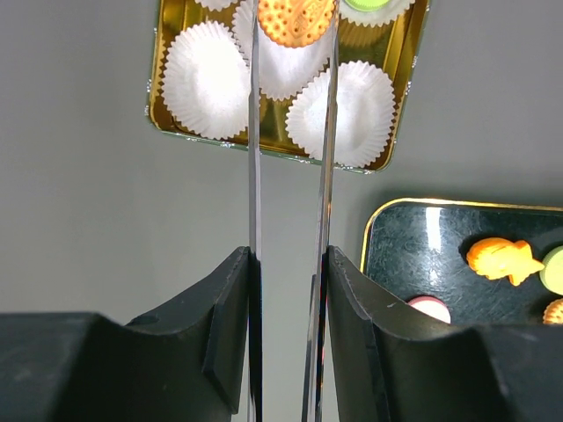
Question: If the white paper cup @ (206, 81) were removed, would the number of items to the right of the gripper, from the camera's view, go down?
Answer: no

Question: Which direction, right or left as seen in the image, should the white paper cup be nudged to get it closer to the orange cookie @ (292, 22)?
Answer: right

